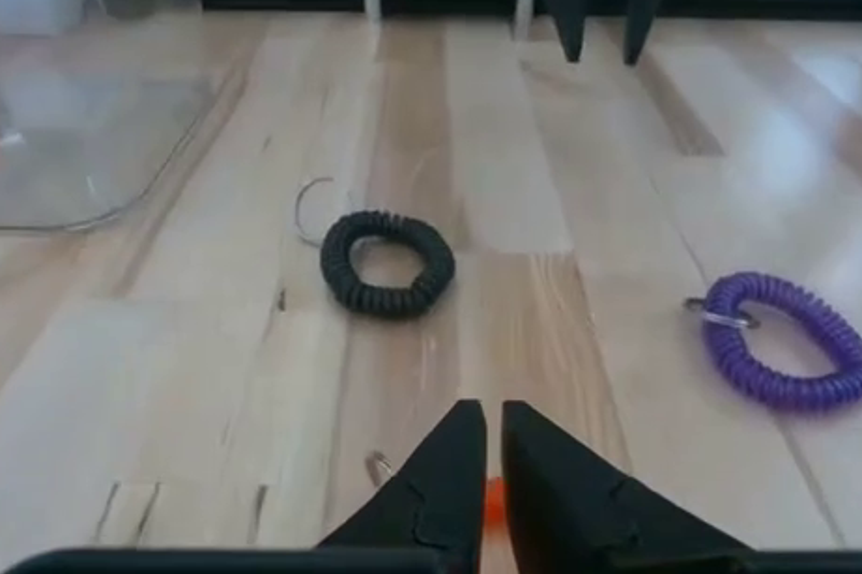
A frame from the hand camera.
Counting pixel rows from the top of the image, which of the black coil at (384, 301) or the purple spring keychain has the lower row index?
(A) the purple spring keychain
(B) the black coil
B
If x were measured rightward from the left edge, which of the purple spring keychain and the image centre would have the higher x, the object or the centre?
(A) the object
(B) the centre
A
Suppose the purple spring keychain stays put and the gripper edges left from the camera's view. Does the gap between them shrink?
(A) yes
(B) no
B
